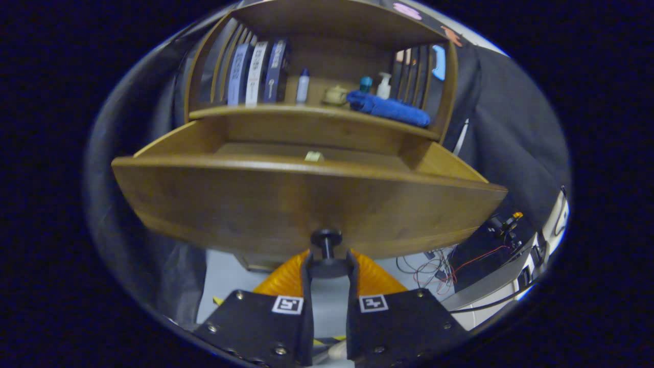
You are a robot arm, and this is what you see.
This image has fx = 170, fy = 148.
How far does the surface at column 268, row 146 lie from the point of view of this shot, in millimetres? About 380 mm from the camera.
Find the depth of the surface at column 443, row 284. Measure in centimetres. About 59.2 cm from the camera.
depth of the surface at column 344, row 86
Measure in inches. Approximately 19.4 in.
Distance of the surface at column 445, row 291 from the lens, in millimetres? About 552 mm.
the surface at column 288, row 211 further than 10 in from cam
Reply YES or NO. NO.
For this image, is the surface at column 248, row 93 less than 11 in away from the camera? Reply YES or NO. NO.
